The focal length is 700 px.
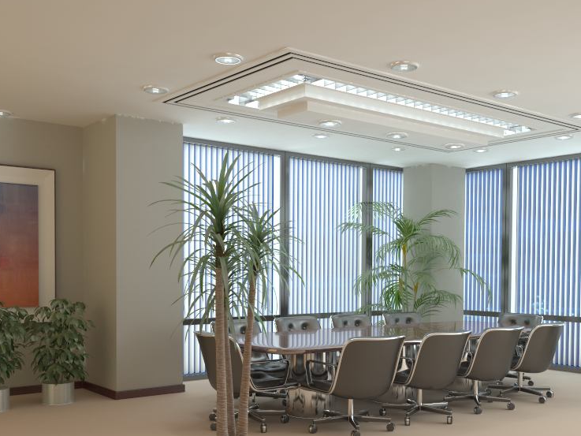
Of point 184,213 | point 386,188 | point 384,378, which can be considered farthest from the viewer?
point 386,188

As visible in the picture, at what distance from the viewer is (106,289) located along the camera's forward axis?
302 inches

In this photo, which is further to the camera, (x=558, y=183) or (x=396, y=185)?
(x=396, y=185)

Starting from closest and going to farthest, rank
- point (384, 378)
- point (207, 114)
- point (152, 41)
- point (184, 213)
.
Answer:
point (152, 41) < point (384, 378) < point (207, 114) < point (184, 213)

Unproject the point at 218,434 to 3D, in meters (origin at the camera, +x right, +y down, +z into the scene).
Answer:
(-0.40, 1.21, 3.81)

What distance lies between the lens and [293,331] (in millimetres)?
7285

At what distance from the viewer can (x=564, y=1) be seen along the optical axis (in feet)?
14.2

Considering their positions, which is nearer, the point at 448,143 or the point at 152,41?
the point at 152,41

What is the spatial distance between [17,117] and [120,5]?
380 centimetres

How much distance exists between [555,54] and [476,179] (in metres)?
5.93

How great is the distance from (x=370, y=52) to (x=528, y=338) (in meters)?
3.59

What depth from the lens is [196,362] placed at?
8.82 m

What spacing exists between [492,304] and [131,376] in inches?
232

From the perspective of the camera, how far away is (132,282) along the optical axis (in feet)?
24.8

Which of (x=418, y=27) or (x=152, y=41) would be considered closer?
(x=418, y=27)

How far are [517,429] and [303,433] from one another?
1908 mm

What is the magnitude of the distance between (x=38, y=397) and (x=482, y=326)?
16.7 feet

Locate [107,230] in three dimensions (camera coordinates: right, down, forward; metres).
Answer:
(-1.99, 0.15, 7.68)

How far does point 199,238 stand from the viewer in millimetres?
9023

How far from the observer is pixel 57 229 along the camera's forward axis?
806 centimetres

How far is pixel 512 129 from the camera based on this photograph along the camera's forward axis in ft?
27.0

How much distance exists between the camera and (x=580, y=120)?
7551 mm

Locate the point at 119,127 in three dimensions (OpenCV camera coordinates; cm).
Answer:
(-181, -95, 760)
